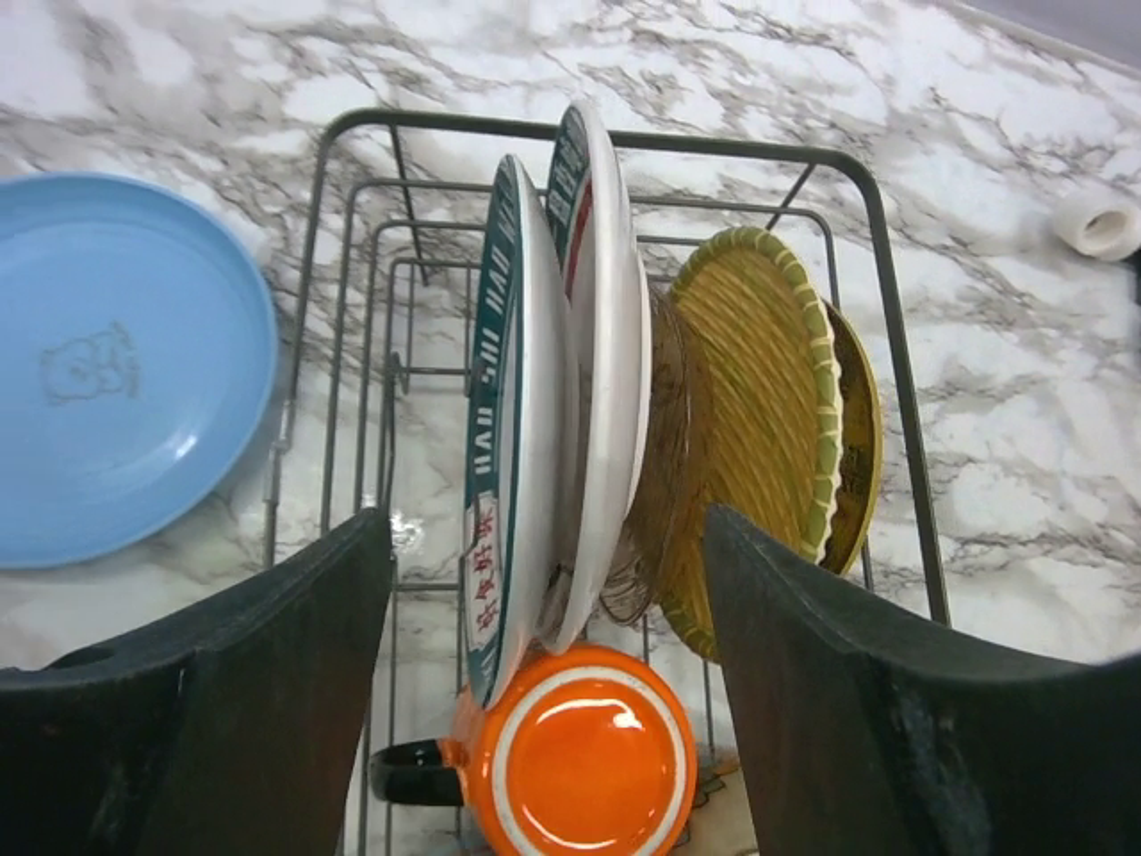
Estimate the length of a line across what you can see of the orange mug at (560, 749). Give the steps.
Actual size ≈ 12.2 cm
Edges: (384, 749), (694, 749)
Size in pixels = 694 - 384 = 310 px
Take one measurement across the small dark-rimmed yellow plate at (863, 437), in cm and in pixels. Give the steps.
Actual size ≈ 8.7 cm
Edges: (849, 570), (855, 336)
Size in pixels = √((855 - 849)² + (570 - 336)²) = 234 px
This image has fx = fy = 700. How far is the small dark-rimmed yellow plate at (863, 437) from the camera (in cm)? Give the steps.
Distance from the camera = focal length × actual size / size in pixels = 700 × 8.7 / 234 = 26.0 cm
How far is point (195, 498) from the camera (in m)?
0.323
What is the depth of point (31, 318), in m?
0.352
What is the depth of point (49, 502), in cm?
33.0
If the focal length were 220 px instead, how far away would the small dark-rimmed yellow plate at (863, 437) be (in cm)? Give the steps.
Distance from the camera = focal length × actual size / size in pixels = 220 × 8.7 / 234 = 8.2 cm
